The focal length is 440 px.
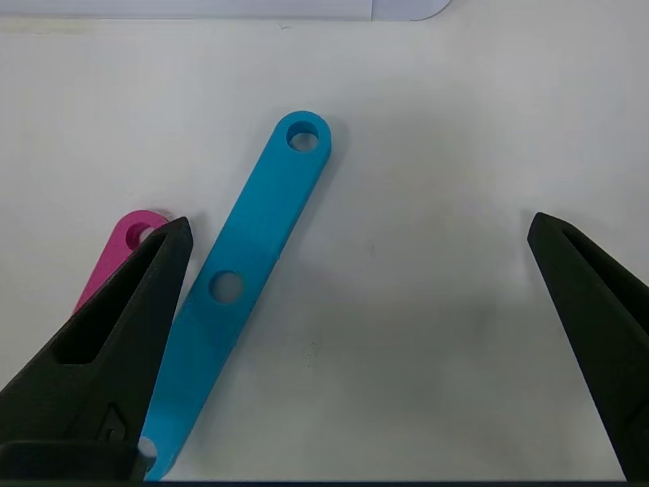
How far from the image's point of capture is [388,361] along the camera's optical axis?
0.427 feet

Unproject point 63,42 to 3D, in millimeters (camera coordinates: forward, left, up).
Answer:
(157, 93, 72)

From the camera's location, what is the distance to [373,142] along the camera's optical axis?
144mm

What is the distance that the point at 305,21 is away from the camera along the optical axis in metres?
0.153

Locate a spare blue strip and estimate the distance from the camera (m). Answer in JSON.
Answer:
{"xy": [255, 250], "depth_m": 0.132}

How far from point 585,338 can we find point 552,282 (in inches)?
0.75

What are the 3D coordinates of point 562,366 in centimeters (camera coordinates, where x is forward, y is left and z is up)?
(12.7, -7.0, -3.6)

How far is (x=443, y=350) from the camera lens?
0.426ft

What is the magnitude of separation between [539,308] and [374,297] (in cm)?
4.9

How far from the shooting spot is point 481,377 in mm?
128

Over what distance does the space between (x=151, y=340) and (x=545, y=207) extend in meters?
0.120

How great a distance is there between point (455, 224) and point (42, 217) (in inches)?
5.27

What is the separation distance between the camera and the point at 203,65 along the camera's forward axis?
15.2 centimetres

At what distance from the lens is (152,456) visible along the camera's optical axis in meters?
0.122

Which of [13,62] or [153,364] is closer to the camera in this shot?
[153,364]

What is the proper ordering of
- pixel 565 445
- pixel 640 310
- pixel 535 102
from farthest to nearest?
pixel 535 102 > pixel 565 445 > pixel 640 310

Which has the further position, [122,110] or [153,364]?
[122,110]

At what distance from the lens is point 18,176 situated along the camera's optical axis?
14.7 cm
